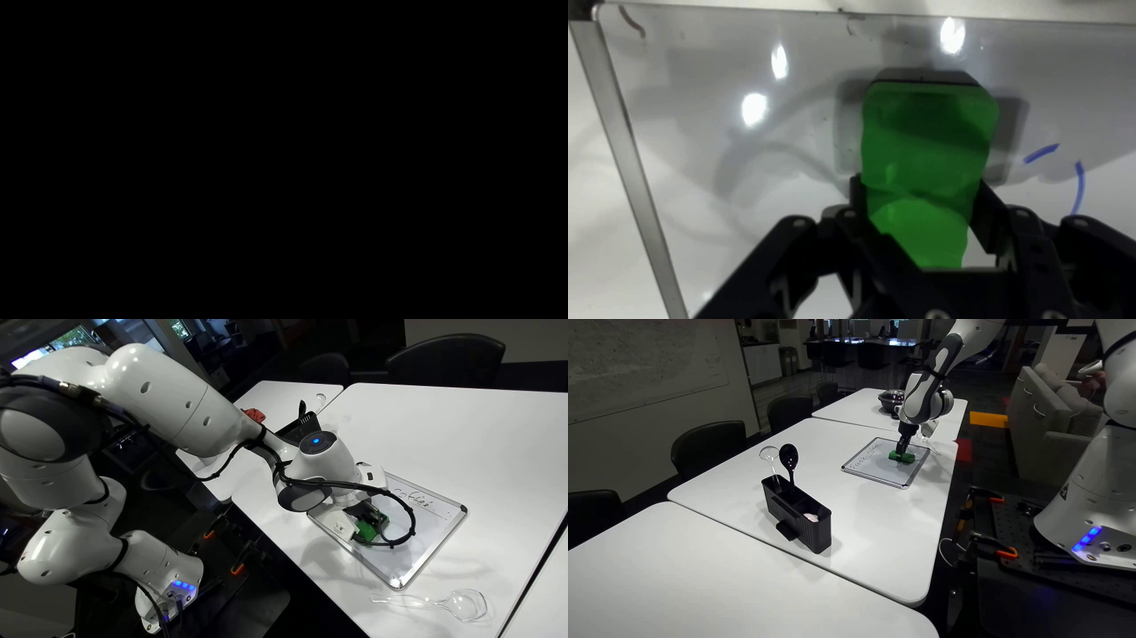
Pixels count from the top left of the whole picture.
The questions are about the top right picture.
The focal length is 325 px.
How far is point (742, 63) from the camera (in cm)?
14.1
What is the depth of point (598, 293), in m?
0.212
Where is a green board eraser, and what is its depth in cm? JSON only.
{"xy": [927, 128], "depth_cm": 13.5}
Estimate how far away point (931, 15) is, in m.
0.132
